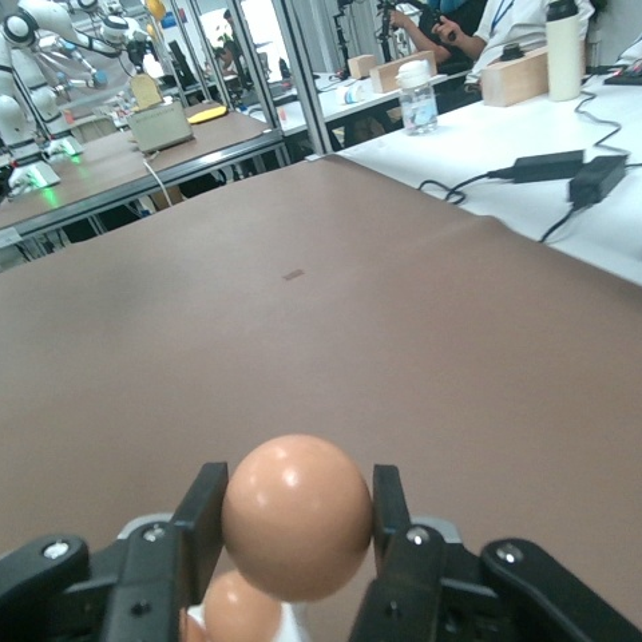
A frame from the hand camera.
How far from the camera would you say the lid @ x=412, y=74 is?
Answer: about 1.194 m
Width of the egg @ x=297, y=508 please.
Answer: about 0.040 m
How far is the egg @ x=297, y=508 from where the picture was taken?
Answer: about 0.131 m
